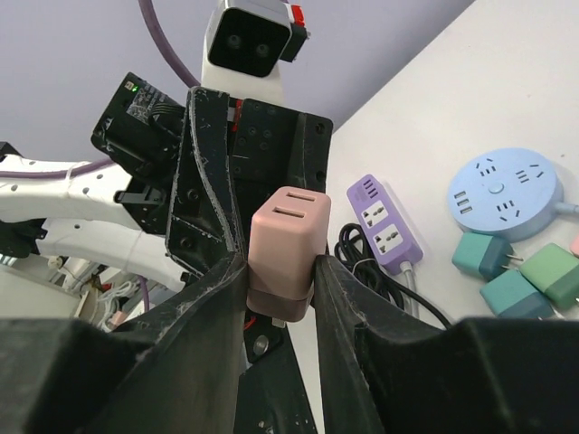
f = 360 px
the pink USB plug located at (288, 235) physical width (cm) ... 2.6
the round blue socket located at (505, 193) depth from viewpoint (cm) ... 37.4
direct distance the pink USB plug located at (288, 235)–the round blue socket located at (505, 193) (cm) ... 33.9
